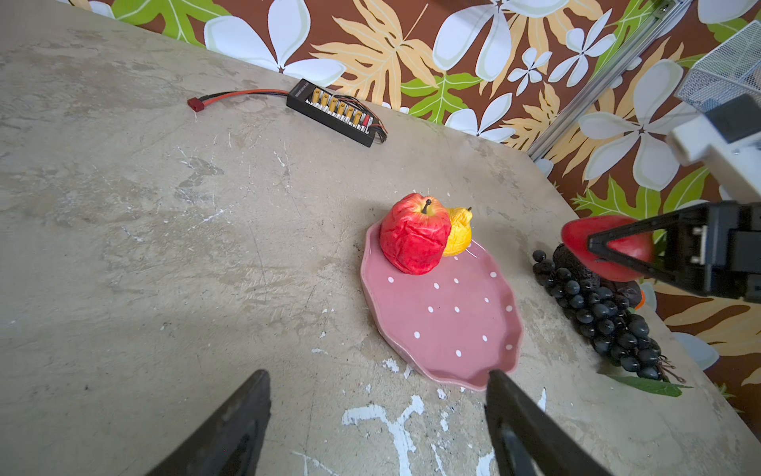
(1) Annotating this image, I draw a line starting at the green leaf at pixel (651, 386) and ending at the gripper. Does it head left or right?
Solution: left
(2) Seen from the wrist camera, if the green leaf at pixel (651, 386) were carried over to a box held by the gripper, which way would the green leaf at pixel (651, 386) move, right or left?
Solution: left
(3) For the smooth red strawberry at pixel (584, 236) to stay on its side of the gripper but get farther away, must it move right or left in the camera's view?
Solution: right
